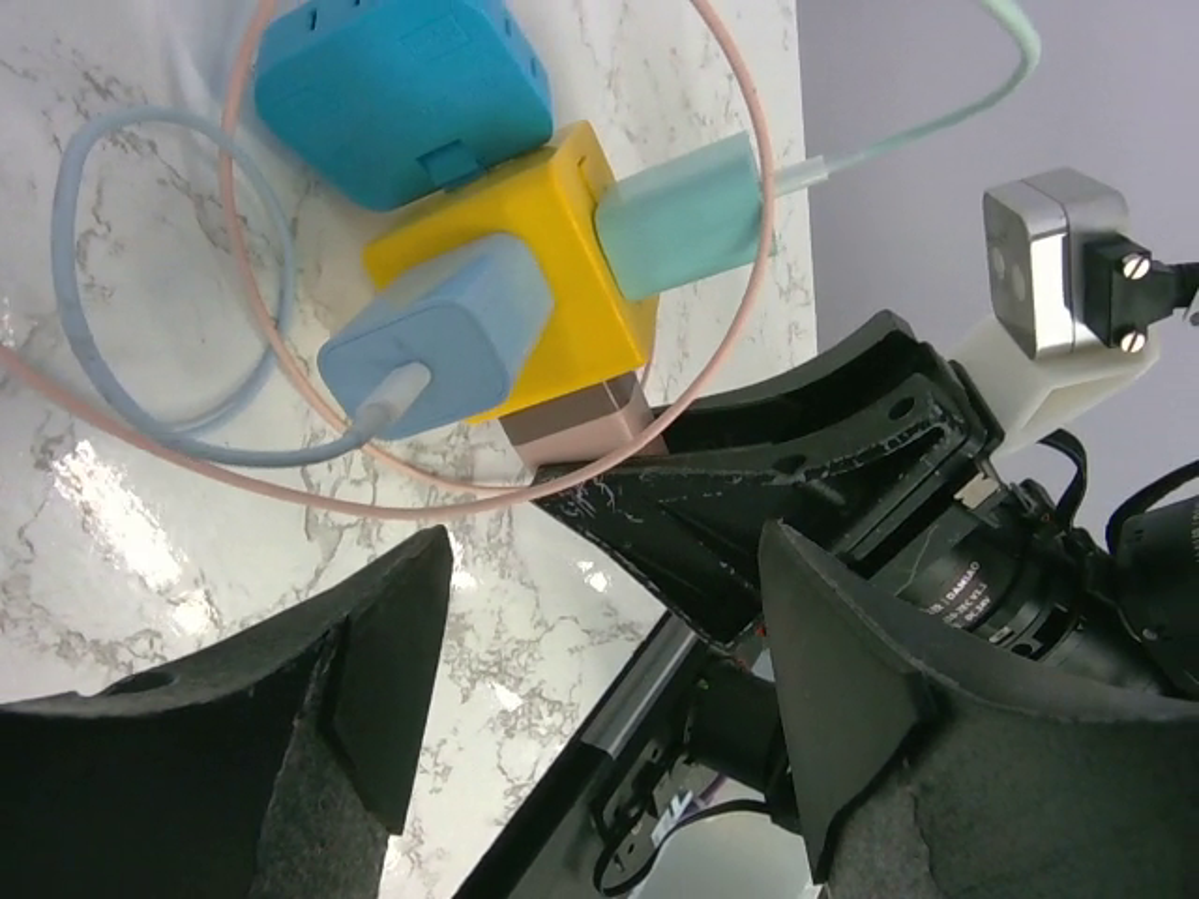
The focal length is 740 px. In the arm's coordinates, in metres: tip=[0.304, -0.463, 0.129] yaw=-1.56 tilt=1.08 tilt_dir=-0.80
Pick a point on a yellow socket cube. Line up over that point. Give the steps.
Yellow socket cube: pixel (538, 197)
Going straight down, the gripper lands at: (289, 466)
Error right in the image ≈ 0.027 m
Error up in the image ≈ 0.073 m
Image right, in the arm's axes = (cos(yaw), sin(yaw)) = (cos(-1.56), sin(-1.56)) = (0.011, -1.000)
Image up, in the arm's axes = (-sin(yaw), cos(yaw)) = (1.000, 0.011)
Move = error right × image right + error up × image up = 0.027 × (0.011, -1.000) + 0.073 × (1.000, 0.011) = (0.073, -0.026) m
Goal = tip + move = (0.304, -0.463) + (0.073, -0.026) = (0.377, -0.489) m
Length of the move = √(0.073² + (-0.026)²) = 0.077 m
Lined up already (within 0.02 m)? 0.077 ≥ 0.02, so no
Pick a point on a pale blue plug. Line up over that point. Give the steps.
Pale blue plug: pixel (469, 313)
Going straight down, the gripper lands at: (289, 466)
Error right in the image ≈ -0.008 m, ignoring height (the point only appears right of the landing spot because of the viewpoint)
Error up in the image ≈ 0.046 m
Image right, in the arm's axes = (cos(yaw), sin(yaw)) = (cos(-1.56), sin(-1.56)) = (0.011, -1.000)
Image up, in the arm's axes = (-sin(yaw), cos(yaw)) = (1.000, 0.011)
Move = error right × image right + error up × image up = -0.008 × (0.011, -1.000) + 0.046 × (1.000, 0.011) = (0.046, 0.009) m
Goal = tip + move = (0.304, -0.463) + (0.046, 0.009) = (0.350, -0.454) m
Length of the move = √(0.046² + 0.009²) = 0.047 m
Lined up already (within 0.02 m)? 0.047 ≥ 0.02, so no
